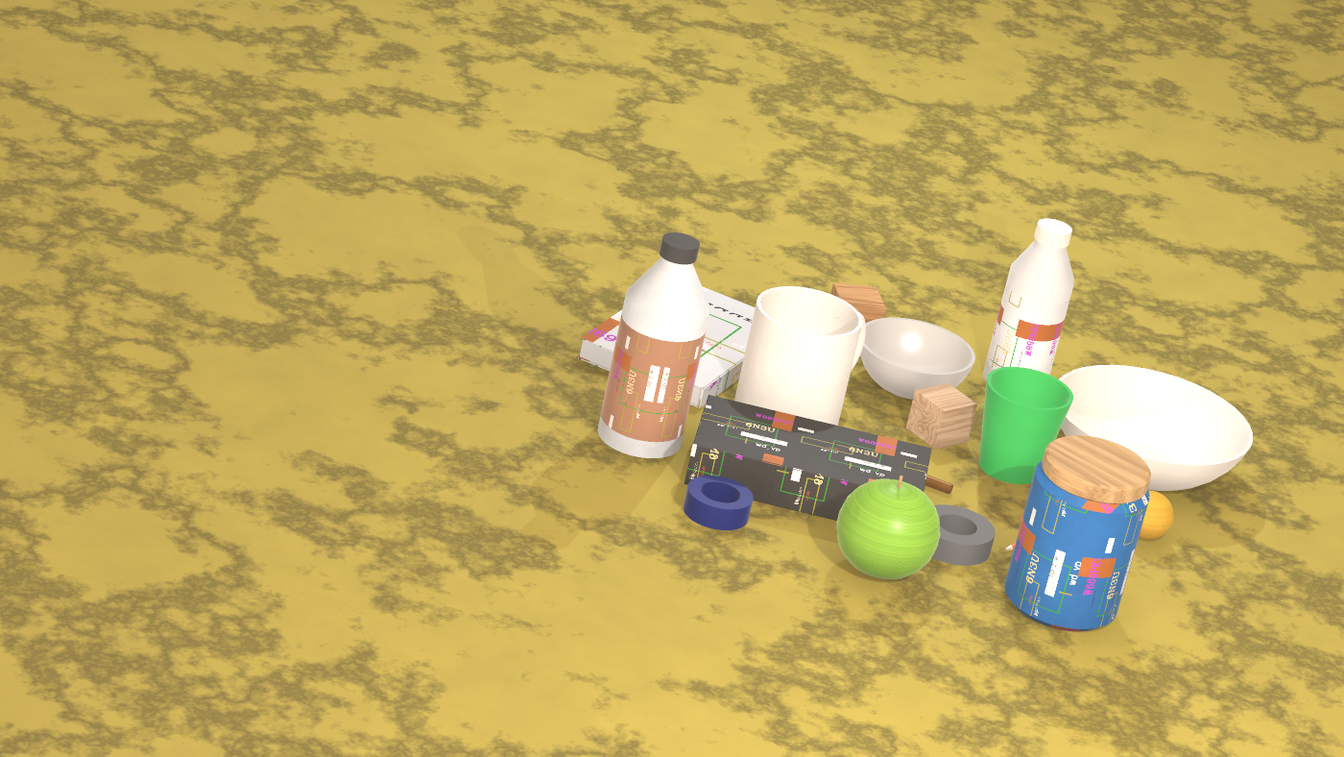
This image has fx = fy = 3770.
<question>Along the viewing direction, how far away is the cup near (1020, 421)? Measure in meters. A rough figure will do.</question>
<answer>3.1</answer>
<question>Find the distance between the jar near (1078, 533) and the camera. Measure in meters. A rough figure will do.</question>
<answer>2.8</answer>
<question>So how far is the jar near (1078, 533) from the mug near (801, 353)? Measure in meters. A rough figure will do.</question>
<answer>0.3</answer>
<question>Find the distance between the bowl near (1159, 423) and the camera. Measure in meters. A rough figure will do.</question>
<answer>3.2</answer>
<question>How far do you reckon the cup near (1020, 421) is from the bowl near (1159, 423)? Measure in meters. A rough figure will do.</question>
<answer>0.2</answer>
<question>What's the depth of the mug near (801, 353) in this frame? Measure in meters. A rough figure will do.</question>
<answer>3.0</answer>
